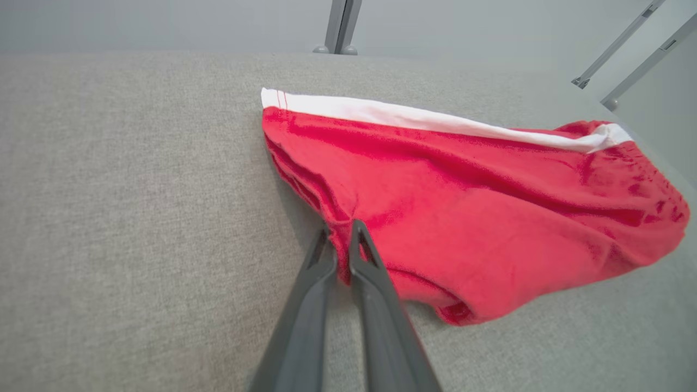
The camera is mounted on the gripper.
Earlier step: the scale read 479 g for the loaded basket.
Q1. Given pixel (128, 178) and pixel (292, 60), return the one farther from the camera.
A1. Pixel (292, 60).

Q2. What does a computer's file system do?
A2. It organizes how files are stored and found on a storage device.

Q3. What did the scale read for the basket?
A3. The scale read 479 g for the loaded basket.

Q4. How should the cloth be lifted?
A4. Grip firmly and lift slowly.

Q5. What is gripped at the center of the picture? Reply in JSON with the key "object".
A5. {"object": "red fabric item with a white band"}

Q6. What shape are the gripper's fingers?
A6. They are long and narrow, tapering toward the tips.

